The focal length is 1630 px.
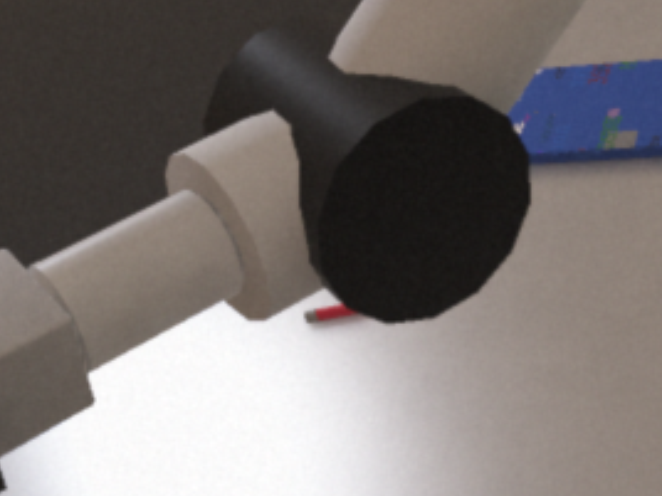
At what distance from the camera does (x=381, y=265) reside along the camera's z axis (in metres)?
0.62

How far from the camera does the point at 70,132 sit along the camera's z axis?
2.81 m

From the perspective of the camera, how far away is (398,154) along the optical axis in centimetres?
60.2

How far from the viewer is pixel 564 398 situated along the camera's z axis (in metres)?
0.99

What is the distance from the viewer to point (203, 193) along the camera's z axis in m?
0.62

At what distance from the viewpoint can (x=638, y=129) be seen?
3.879ft

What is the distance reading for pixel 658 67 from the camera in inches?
48.87

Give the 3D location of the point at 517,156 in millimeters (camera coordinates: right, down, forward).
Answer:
(72, -35, 629)

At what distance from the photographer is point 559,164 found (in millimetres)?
1192

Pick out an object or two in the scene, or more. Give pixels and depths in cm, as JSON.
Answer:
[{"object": "book", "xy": [623, 109], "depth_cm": 120.9}]
